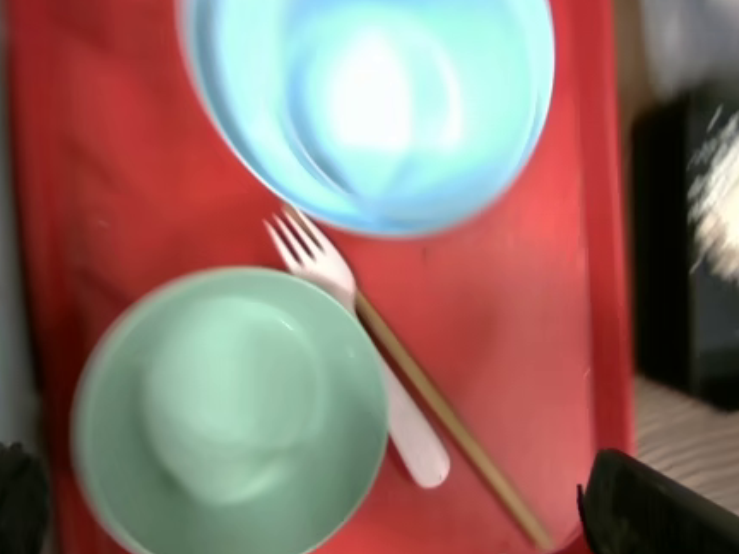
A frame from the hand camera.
To shove the red tray at pixel (500, 300) toward the middle of the image, which side of it do you press on, right or left? right
Would pulling the red tray at pixel (500, 300) to the right bring it closer to the centre of the photo? no
